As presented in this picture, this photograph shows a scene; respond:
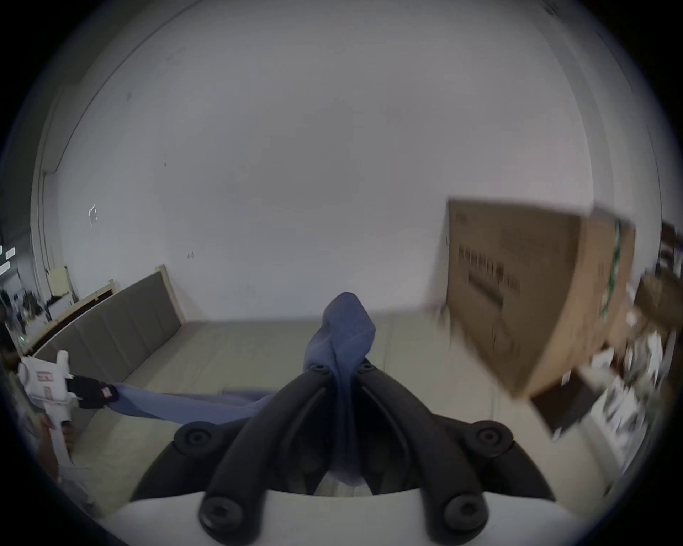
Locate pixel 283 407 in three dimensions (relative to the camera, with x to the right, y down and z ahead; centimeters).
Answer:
(-2.1, 4.9, 6.2)

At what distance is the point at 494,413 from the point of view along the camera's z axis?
31.1 centimetres

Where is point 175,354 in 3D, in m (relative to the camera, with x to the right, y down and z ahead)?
(-0.775, 0.379, 0.687)

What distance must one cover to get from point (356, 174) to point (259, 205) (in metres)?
0.421

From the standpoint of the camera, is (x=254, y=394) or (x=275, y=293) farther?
(x=275, y=293)

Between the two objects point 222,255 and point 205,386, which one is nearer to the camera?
point 205,386

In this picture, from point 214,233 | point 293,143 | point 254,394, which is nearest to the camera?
point 254,394

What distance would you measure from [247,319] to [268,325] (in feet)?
0.528

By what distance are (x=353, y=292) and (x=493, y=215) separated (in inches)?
24.95

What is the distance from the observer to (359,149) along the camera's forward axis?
0.685m

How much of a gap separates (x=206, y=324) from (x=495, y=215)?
134.8 centimetres

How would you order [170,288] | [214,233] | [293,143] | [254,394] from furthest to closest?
[170,288]
[214,233]
[293,143]
[254,394]

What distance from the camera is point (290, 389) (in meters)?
0.074

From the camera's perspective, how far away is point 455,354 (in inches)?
21.19

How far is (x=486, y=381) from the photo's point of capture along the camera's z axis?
16.08 inches

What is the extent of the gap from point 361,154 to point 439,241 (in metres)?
0.484

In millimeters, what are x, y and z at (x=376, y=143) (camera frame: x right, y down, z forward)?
(134, -503, 673)

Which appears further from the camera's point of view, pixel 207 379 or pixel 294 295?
pixel 294 295

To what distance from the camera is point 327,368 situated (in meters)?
0.094

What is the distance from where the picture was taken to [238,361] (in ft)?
2.113

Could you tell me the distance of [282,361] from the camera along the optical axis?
24.93 inches

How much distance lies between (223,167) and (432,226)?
0.941 metres

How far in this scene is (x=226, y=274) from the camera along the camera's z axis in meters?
0.891
